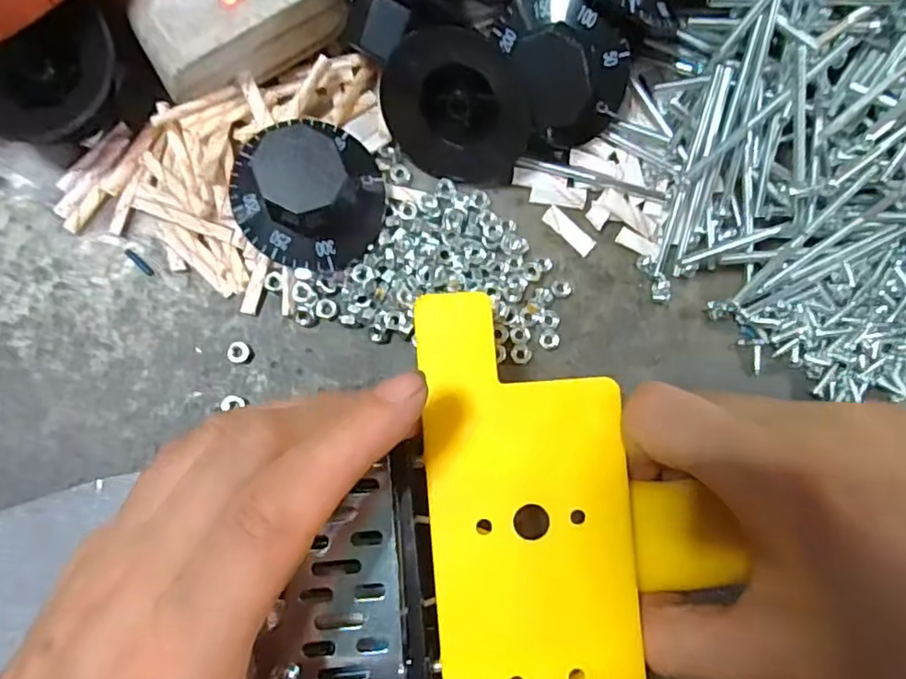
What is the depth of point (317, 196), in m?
0.180
